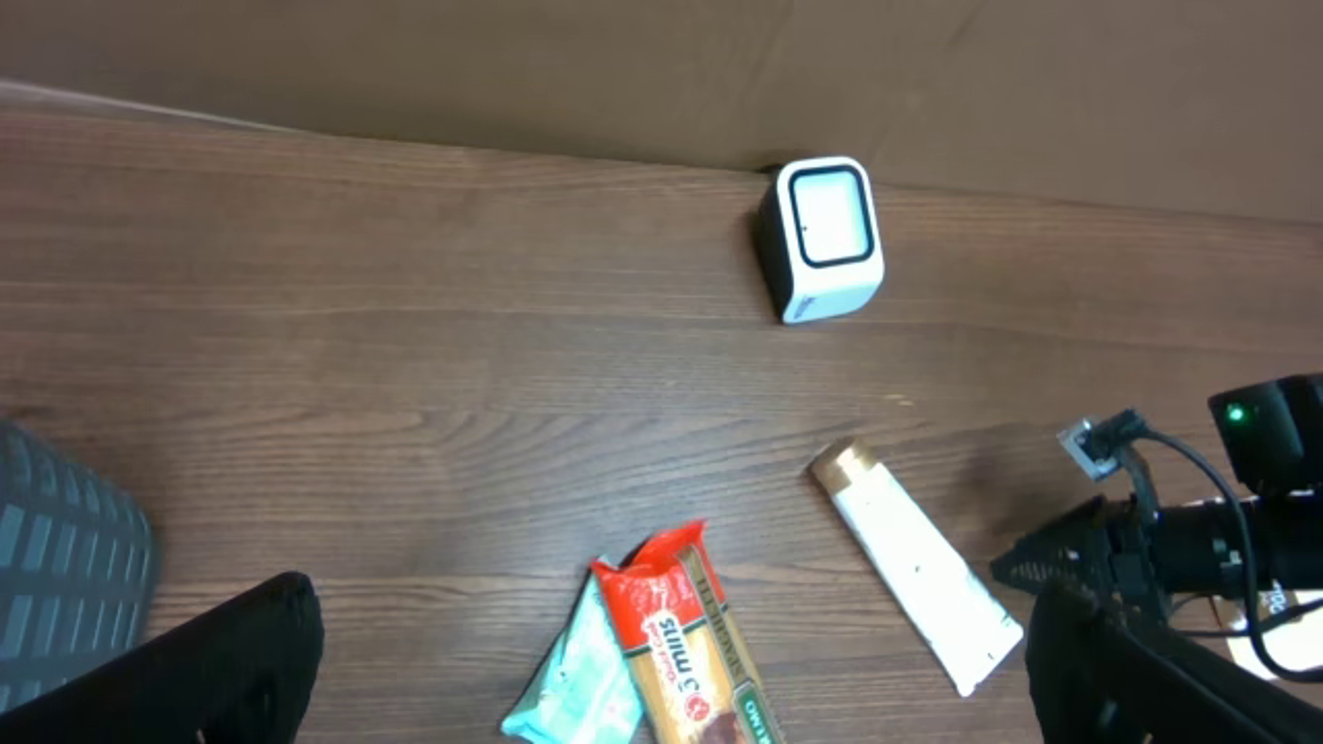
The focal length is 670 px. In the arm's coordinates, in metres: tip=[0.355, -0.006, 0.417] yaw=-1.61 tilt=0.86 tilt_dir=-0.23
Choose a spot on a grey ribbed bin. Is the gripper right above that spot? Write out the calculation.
Grey ribbed bin: pixel (75, 534)
Going straight down, the gripper lands at: (531, 636)
Gap right in the picture ≈ -0.247 m
Gap up in the picture ≈ 0.046 m
Picture right, in the arm's axes = (cos(yaw), sin(yaw)) = (cos(-1.61), sin(-1.61)) = (-0.039, -0.999)
Picture up, in the arm's axes = (-sin(yaw), cos(yaw)) = (0.999, -0.039)
Move = gap right × picture right + gap up × picture up = -0.247 × (-0.039, -0.999) + 0.046 × (0.999, -0.039) = (0.056, 0.245) m
Target = tip + move = (0.355, -0.006) + (0.056, 0.245) = (0.411, 0.239) m
Distance to move = √(0.056² + 0.245²) = 0.251 m
Lined up (within 0.02 m)? 0.251 ≥ 0.02, so no
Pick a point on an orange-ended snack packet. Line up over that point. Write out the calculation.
Orange-ended snack packet: pixel (683, 641)
Going straight down, the gripper lands at: (531, 636)
Gap right in the picture ≈ 0.099 m
Gap up in the picture ≈ -0.002 m
Picture right, in the arm's axes = (cos(yaw), sin(yaw)) = (cos(-1.61), sin(-1.61)) = (-0.039, -0.999)
Picture up, in the arm's axes = (-sin(yaw), cos(yaw)) = (0.999, -0.039)
Move = gap right × picture right + gap up × picture up = 0.099 × (-0.039, -0.999) + (-0.002) × (0.999, -0.039) = (-0.006, -0.099) m
Target = tip + move = (0.355, -0.006) + (-0.006, -0.099) = (0.349, -0.105) m
Distance to move = √((-0.006)² + (-0.099)²) = 0.099 m
Lined up to begin with (within 0.02 m)? 0.099 ≥ 0.02, so no
